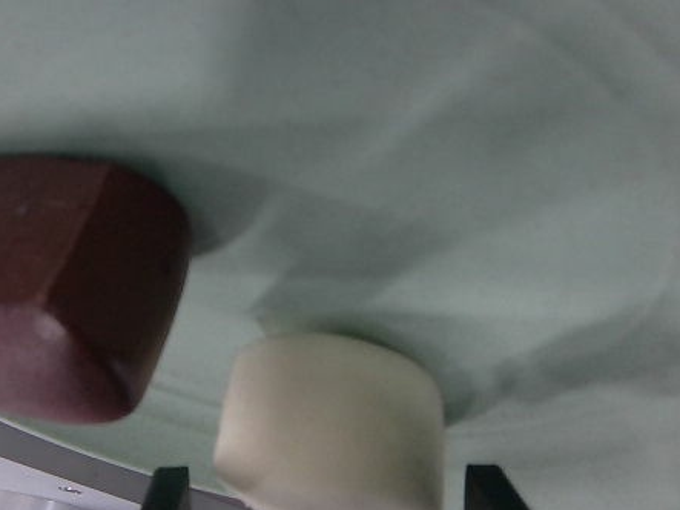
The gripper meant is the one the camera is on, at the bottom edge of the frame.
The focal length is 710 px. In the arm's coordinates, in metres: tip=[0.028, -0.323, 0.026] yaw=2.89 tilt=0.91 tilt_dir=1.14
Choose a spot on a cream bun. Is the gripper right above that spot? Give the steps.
Cream bun: at (335, 438)
Going straight down, the gripper lands at: (324, 503)
Error right in the image ≈ -0.001 m
Error up in the image ≈ 0.028 m
Image right, in the arm's axes = (cos(yaw), sin(yaw)) = (cos(2.89), sin(2.89)) = (-0.969, 0.249)
Image up, in the arm's axes = (-sin(yaw), cos(yaw)) = (-0.249, -0.969)
Move = error right * image right + error up * image up = -0.001 * (-0.969, 0.249) + 0.028 * (-0.249, -0.969) = (-0.006, -0.027) m
Goal = tip + move = (0.028, -0.323) + (-0.006, -0.027) = (0.022, -0.350) m
Distance to move = sqrt((-0.006)^2 + (-0.027)^2) = 0.028 m
Lined up (within 0.02 m)? 0.028 >= 0.02, so no
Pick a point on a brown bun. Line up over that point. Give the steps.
Brown bun: at (22, 283)
Going straight down, the gripper lands at: (324, 503)
Error right in the image ≈ -0.049 m
Error up in the image ≈ 0.078 m
Image right, in the arm's axes = (cos(yaw), sin(yaw)) = (cos(2.89), sin(2.89)) = (-0.969, 0.249)
Image up, in the arm's axes = (-sin(yaw), cos(yaw)) = (-0.249, -0.969)
Move = error right * image right + error up * image up = -0.049 * (-0.969, 0.249) + 0.078 * (-0.249, -0.969) = (0.028, -0.088) m
Goal = tip + move = (0.028, -0.323) + (0.028, -0.088) = (0.056, -0.411) m
Distance to move = sqrt(0.028^2 + (-0.088)^2) = 0.092 m
Lined up before moving (within 0.02 m)? 0.092 >= 0.02, so no
